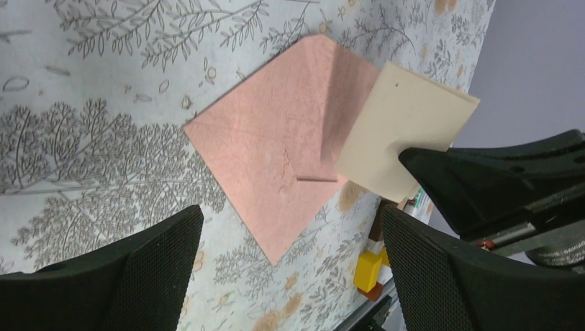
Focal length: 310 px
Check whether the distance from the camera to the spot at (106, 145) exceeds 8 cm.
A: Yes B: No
A
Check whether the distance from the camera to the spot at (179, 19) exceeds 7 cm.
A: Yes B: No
A
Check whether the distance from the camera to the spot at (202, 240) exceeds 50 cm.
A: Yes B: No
B
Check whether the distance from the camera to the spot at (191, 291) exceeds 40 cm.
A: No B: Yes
A
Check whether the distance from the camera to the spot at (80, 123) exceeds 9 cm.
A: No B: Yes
B
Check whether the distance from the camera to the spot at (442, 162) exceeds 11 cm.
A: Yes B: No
A
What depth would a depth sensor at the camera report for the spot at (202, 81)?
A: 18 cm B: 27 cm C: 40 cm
A
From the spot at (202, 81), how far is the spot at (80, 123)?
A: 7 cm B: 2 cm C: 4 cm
A
